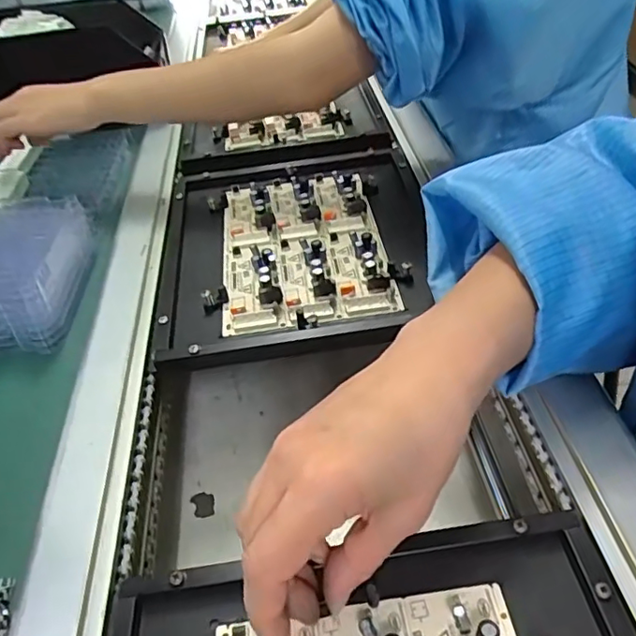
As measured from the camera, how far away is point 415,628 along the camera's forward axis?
0.261 meters

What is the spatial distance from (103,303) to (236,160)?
0.226m

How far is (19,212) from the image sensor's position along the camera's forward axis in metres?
0.465

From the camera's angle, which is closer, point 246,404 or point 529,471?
point 529,471

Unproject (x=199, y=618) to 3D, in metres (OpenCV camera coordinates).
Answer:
(-0.057, 0.146, 0.274)

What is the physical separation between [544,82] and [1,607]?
22.12 inches

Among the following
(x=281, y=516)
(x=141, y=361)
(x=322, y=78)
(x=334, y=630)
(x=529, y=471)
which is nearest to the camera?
(x=281, y=516)

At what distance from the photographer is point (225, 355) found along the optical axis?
396 millimetres

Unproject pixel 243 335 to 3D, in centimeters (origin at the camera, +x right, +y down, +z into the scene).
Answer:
(-5.4, 1.3, 40.8)

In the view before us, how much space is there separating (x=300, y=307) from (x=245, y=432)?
0.439 ft

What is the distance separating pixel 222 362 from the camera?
398 mm

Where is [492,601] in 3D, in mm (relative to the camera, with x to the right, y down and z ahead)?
(83, 135, 266)

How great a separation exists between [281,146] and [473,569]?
0.476m

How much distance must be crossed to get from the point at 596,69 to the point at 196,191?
406 mm

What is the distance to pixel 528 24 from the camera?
1.474 ft

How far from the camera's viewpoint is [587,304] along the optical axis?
0.924 feet

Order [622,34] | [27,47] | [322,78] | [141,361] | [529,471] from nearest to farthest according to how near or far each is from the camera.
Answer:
[529,471], [141,361], [322,78], [622,34], [27,47]

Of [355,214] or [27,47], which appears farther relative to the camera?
[27,47]

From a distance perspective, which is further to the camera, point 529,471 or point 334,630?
point 529,471

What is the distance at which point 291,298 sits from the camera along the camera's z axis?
0.426 metres

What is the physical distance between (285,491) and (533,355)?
5.67 inches

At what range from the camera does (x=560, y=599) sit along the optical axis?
263 mm

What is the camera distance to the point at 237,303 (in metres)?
0.441
